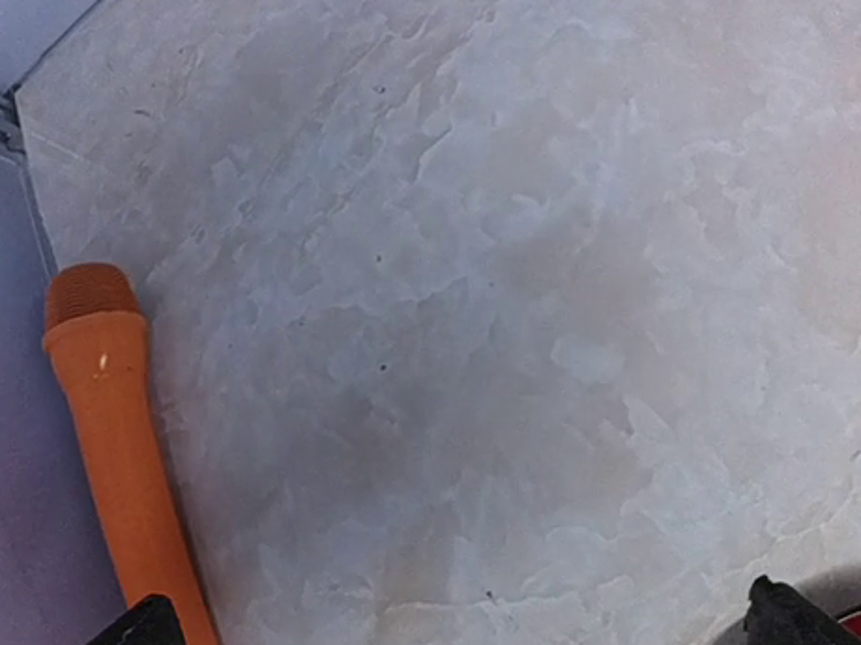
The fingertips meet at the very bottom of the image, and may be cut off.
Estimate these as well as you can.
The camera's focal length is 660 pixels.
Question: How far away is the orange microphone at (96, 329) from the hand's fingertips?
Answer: Something like 219 millimeters.

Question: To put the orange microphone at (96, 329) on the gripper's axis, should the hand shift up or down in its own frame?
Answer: The gripper should go down.

